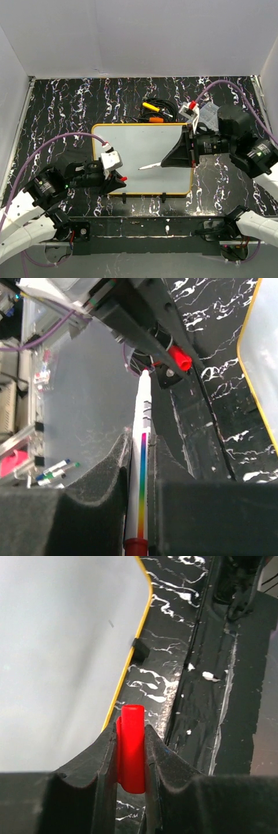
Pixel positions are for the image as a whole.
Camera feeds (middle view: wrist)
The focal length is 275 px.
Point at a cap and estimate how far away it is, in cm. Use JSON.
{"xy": [180, 359], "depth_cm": 27.6}
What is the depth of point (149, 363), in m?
0.614
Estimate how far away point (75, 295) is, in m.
0.193
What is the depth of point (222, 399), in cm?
47.7
